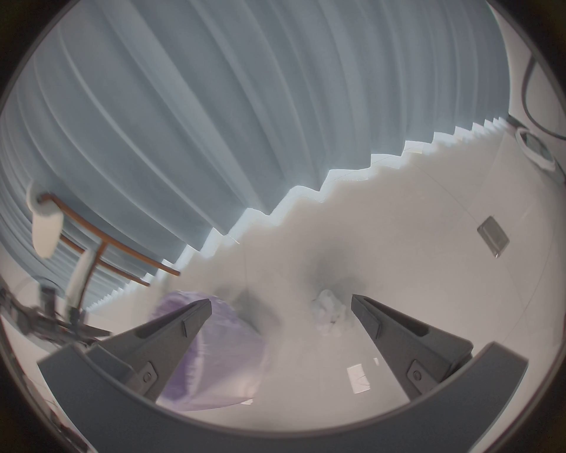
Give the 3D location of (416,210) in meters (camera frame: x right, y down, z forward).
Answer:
(0.421, -0.051, 0.380)

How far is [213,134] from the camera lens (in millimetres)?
334

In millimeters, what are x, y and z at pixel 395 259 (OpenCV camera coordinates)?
(305, 88, 344)

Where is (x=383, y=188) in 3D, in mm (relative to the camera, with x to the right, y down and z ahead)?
(364, -136, 473)

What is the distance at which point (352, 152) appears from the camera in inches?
19.15

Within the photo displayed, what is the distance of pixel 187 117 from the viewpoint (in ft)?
1.062

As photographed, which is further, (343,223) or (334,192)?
(334,192)

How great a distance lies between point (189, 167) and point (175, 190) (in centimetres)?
8.5

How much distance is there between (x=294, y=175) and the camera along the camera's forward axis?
554mm

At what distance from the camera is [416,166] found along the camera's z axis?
1.487 feet

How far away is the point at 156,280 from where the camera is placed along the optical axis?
0.709m

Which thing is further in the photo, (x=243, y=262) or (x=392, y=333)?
(x=243, y=262)

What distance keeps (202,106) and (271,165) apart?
0.946 ft

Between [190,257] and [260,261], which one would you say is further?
[190,257]

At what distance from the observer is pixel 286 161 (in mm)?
507

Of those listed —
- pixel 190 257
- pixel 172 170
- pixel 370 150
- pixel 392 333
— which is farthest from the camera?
pixel 190 257

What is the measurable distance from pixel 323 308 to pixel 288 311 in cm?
12.4

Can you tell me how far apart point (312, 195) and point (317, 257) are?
0.868 ft

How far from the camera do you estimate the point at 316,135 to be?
43.8 centimetres

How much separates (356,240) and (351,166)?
0.301 meters

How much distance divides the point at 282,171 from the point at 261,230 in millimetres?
242

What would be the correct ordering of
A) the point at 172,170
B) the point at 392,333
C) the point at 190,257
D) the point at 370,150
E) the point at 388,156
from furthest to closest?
the point at 190,257, the point at 388,156, the point at 370,150, the point at 172,170, the point at 392,333

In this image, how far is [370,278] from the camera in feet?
1.149
